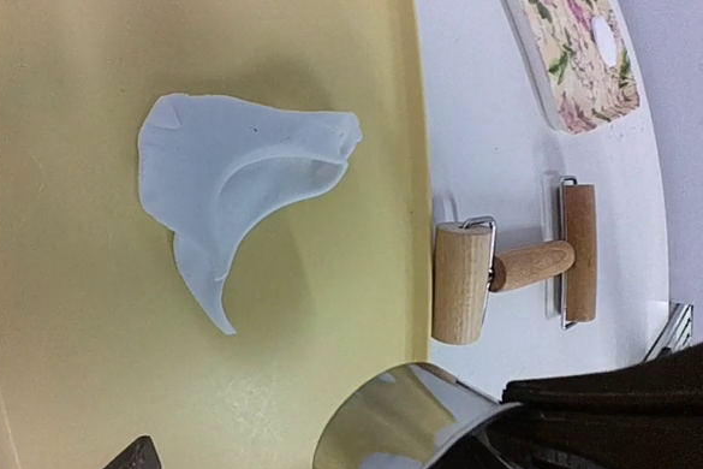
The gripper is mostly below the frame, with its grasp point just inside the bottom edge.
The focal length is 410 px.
(1) How much approach distance remains between the fingertips and the yellow cutting board seen at (54, 332)?
1. 0.05 m
2. 0.03 m
Solution: 1. 0.05 m
(2) Would the gripper have to move left or right to meet the cutter seen at (403, 446)?
1. left
2. right
Solution: 2. right
(3) How should I move, left or right, to get my gripper in line with the yellow cutting board seen at (54, 332)?
1. right
2. left
Solution: 2. left
(4) camera to the cutter seen at (403, 446) distance pls
1. 0.05 m
2. 0.01 m
3. 0.03 m
4. 0.08 m
Solution: 4. 0.08 m
